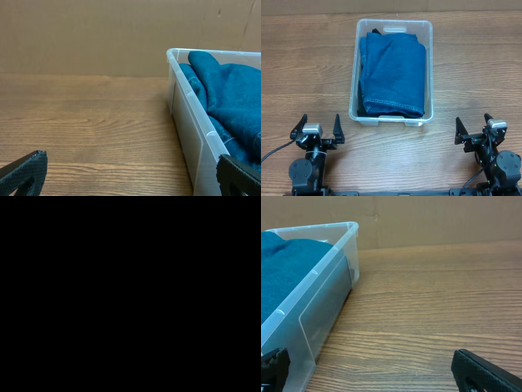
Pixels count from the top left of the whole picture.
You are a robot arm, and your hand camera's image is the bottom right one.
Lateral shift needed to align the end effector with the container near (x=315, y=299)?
Left: 8.3 centimeters

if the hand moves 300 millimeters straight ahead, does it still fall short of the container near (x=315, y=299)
No

